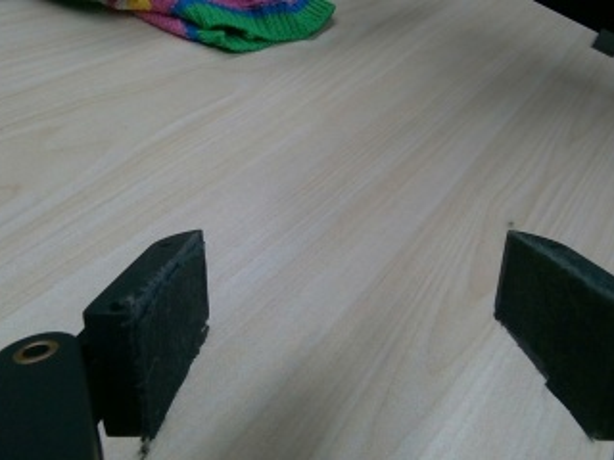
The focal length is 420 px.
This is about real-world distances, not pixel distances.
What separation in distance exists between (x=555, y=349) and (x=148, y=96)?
210 millimetres

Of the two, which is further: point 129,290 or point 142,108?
point 142,108

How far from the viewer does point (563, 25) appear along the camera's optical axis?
372 millimetres

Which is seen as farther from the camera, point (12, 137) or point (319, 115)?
point (319, 115)

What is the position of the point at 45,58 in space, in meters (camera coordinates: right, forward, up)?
(-0.136, 0.219, 0.089)

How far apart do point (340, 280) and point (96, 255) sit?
0.094 metres

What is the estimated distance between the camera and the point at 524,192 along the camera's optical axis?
0.738 feet

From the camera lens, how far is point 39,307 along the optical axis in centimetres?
14.3

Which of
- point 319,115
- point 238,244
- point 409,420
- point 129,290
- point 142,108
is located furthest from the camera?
point 319,115

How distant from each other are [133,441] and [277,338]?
5.5 centimetres

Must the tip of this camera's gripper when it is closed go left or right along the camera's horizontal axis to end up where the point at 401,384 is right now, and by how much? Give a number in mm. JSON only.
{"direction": "right", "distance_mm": 22}

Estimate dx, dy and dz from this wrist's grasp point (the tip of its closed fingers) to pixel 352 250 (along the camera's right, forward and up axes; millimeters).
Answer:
(7, 68, -1)

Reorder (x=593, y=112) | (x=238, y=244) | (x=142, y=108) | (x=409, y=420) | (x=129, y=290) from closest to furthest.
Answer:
(x=129, y=290) < (x=409, y=420) < (x=238, y=244) < (x=142, y=108) < (x=593, y=112)

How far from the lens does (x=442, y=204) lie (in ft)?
0.683

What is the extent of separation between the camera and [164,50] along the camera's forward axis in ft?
0.789

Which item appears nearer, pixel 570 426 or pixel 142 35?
pixel 570 426

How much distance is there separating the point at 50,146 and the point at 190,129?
0.061m

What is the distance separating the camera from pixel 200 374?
139mm

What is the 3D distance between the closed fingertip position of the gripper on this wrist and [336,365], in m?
0.055

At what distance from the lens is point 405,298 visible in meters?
0.171

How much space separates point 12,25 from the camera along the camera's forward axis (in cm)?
22.9

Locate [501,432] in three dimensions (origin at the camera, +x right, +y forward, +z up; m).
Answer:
(0.069, 0.145, -0.072)

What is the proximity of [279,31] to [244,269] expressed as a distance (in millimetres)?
175

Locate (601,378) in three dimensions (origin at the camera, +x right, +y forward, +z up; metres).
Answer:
(0.048, 0.066, -0.024)

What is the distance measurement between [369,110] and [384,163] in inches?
1.73

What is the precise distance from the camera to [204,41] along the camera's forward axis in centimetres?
24.9

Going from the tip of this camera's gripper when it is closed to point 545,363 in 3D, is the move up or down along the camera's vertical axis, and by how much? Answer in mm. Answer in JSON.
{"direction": "down", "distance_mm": 18}
